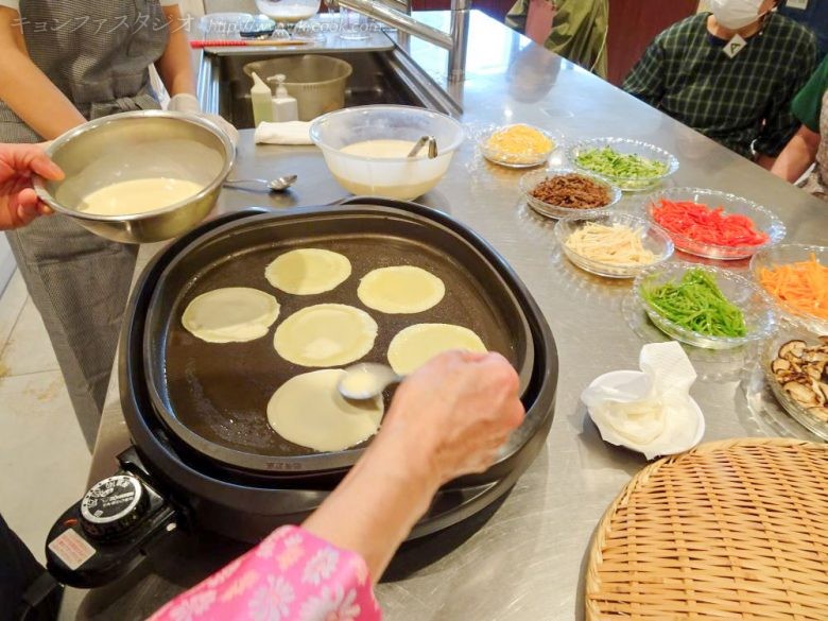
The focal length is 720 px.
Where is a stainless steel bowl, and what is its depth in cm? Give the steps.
Location: (138, 161)
Edge pixels: (34, 183), (234, 159)
Size in pixels = sqrt((234 - 34)^2 + (183 - 159)^2) = 201 px
True size: about 20.3 cm
Depth = focal length * true size / size in pixels = 720 * 20.3 / 201 = 72.7 cm
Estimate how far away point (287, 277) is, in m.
0.789
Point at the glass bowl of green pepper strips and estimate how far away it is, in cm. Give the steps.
Location: (704, 305)
Edge pixels: (633, 285), (774, 325)
Size in pixels = sqrt((774 - 633)^2 + (325 - 285)^2) = 147 px
True size: about 15.7 cm
Depth = focal length * true size / size in pixels = 720 * 15.7 / 147 = 76.9 cm
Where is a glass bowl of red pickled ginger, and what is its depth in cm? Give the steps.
Location: (713, 223)
Edge pixels: (645, 207), (783, 237)
Size in pixels = sqrt((783 - 645)^2 + (237 - 207)^2) = 141 px
True size: about 17.9 cm
Depth = focal length * true size / size in pixels = 720 * 17.9 / 141 = 91.4 cm
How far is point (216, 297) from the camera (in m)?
0.747
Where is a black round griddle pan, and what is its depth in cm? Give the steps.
Location: (255, 368)
Edge pixels: (150, 381), (494, 254)
Size in pixels = sqrt((494 - 150)^2 + (381 - 254)^2) = 367 px
True size: about 37.2 cm
Depth = focal length * true size / size in pixels = 720 * 37.2 / 367 = 73.0 cm
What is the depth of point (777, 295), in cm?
79.0
